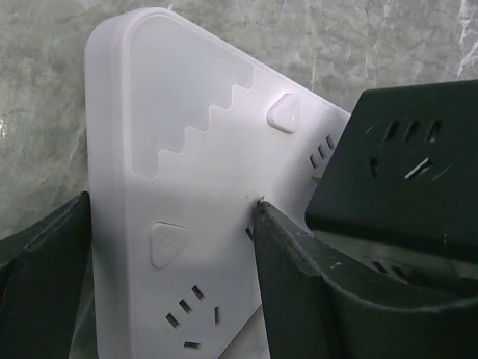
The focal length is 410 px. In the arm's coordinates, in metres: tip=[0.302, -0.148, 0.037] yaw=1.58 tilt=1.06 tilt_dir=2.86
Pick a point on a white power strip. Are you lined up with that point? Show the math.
White power strip: pixel (198, 131)
Going straight down, the gripper lands at: (173, 208)
Gap right in the image ≈ -0.002 m
Gap up in the image ≈ 0.025 m
Image right, in the arm's axes = (cos(yaw), sin(yaw)) = (cos(1.58), sin(1.58)) = (-0.009, 1.000)
Image up, in the arm's axes = (-sin(yaw), cos(yaw)) = (-1.000, -0.009)
Move = gap right × image right + gap up × image up = -0.002 × (-0.009, 1.000) + 0.025 × (-1.000, -0.009) = (-0.025, -0.002) m
Goal = tip + move = (0.302, -0.148) + (-0.025, -0.002) = (0.277, -0.150) m
Distance to move = √((-0.025)² + (-0.002)²) = 0.025 m
Lined up (within 0.02 m)? 0.025 ≥ 0.02, so no
